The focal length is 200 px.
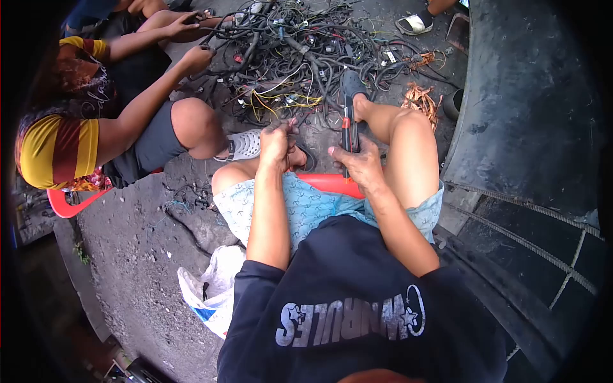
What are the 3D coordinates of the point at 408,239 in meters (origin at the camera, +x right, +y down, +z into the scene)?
(0.162, 0.077, 0.297)

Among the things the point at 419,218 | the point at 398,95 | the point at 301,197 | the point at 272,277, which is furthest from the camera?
the point at 398,95

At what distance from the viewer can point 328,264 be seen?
32.6cm

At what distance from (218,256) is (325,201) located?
2.640 feet

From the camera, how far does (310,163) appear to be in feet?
2.655

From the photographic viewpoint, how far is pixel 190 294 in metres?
0.683

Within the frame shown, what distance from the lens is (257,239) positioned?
0.338 metres

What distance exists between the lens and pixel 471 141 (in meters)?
0.499

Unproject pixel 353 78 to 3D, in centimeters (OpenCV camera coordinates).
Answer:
(17.4, -48.4, 71.2)

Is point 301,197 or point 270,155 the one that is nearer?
point 270,155

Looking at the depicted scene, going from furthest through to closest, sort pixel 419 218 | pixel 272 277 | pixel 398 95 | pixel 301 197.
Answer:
pixel 398 95 > pixel 301 197 > pixel 419 218 > pixel 272 277

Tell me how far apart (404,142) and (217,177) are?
0.400 m

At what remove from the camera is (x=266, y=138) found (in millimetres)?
353

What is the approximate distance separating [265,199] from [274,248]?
9.1 centimetres

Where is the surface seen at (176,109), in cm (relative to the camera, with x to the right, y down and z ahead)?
(-31.7, -19.8, 34.9)

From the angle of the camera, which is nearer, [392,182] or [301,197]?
[392,182]

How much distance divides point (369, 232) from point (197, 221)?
3.233 ft

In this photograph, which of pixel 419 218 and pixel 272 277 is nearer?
pixel 272 277

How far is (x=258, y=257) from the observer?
33.0cm

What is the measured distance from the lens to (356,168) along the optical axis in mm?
311

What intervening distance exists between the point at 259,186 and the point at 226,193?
0.282 feet

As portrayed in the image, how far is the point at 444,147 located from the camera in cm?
81.7

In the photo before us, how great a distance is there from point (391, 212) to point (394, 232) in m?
0.035
